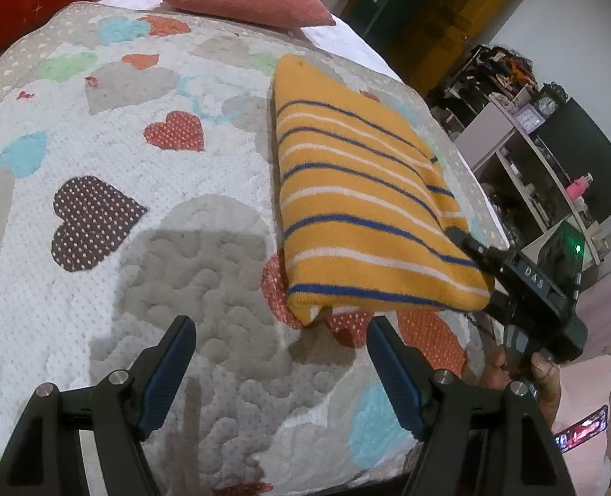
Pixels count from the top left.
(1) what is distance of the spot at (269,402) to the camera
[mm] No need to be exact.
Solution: approx. 143 millimetres
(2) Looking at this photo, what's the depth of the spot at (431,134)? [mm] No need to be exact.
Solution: approx. 510 millimetres
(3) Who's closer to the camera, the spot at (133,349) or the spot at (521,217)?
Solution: the spot at (133,349)
